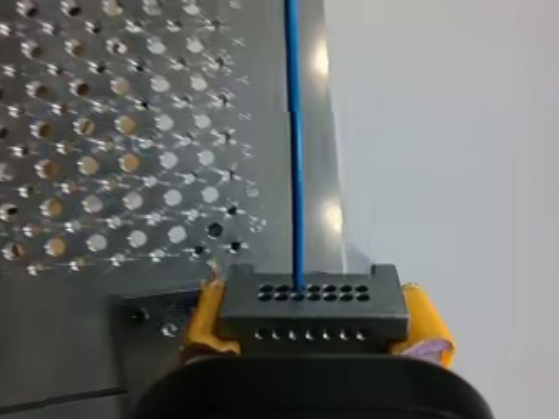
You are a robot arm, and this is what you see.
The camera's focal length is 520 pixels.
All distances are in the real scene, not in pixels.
The distance separating point column 240, row 151 and point column 502, row 126 is roughly seventeen centimetres.
The distance separating point column 23, row 343 and point column 123, row 58 is roughly fifteen centimetres.
The distance separating point column 158, row 330 and point column 495, row 247 is roughly twenty-two centimetres.
The distance from the camera to point column 13, row 391 is twenty-seven centimetres.
As far as I can tell, point column 23, row 343 is twenty-seven centimetres from the camera.
The camera sees point column 495, row 247 at a depth of thirty-four centimetres.
From the lens, point column 123, row 58 is about twenty-eight centimetres away.
